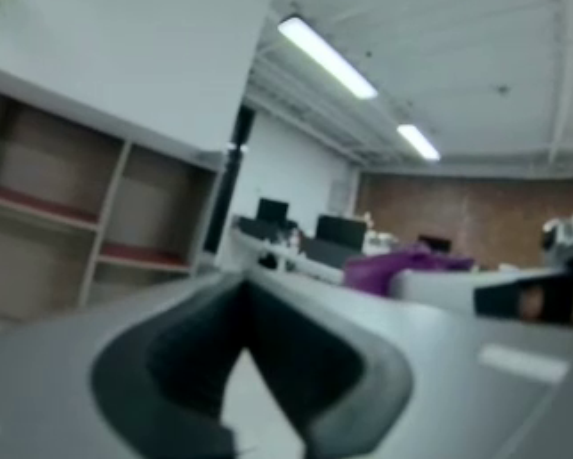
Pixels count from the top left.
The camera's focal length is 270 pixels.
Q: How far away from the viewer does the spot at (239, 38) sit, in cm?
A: 74.5
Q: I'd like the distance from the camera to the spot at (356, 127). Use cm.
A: 391.2
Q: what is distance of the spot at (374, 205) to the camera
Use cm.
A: 548.0
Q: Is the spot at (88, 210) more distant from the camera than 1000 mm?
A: no
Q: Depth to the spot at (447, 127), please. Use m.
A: 3.418
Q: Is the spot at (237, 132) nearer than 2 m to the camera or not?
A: no
